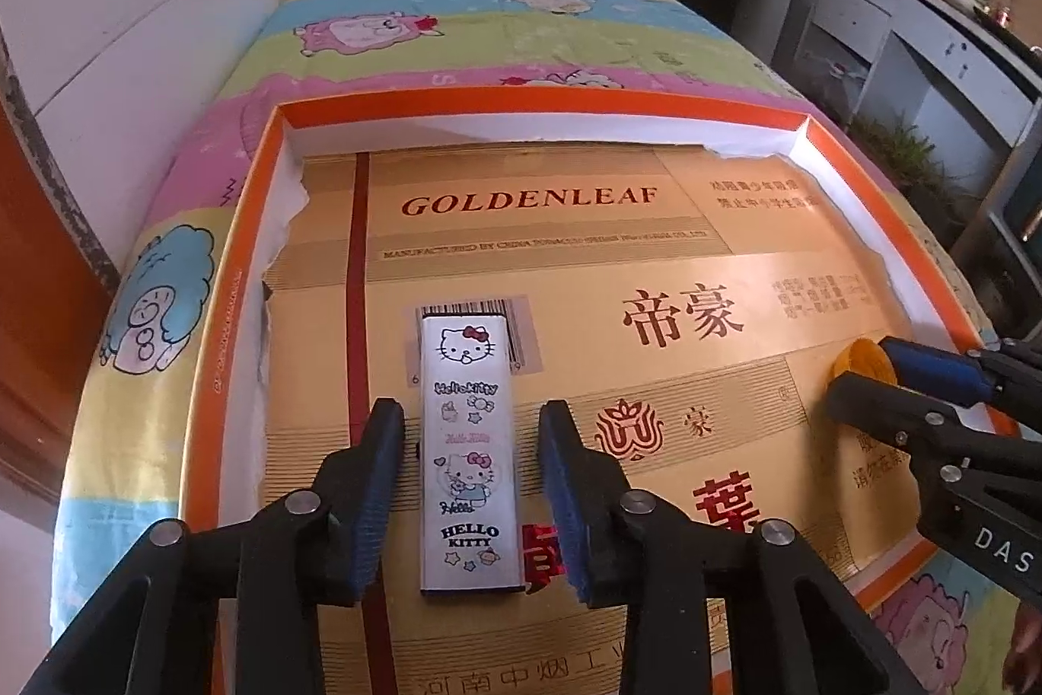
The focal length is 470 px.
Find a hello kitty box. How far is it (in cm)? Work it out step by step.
Pixel: (469, 455)
Opposite edges: (421, 451), (515, 449)
Size in the image = √((515 − 421)² + (451 − 449)²) = 94 px
Actual size ≈ 2.4 cm
Distance from the camera = focal length × actual size / size in the image = 470 × 2.4 / 94 = 12.0 cm
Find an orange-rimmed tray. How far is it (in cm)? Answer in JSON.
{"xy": [221, 303], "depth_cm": 12.1}
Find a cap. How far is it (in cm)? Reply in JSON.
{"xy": [857, 368], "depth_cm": 13.2}
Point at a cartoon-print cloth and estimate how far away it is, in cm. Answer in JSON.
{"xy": [484, 29], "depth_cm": 34.1}
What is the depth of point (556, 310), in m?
0.155
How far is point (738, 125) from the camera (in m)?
0.224
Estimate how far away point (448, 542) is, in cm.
9.9
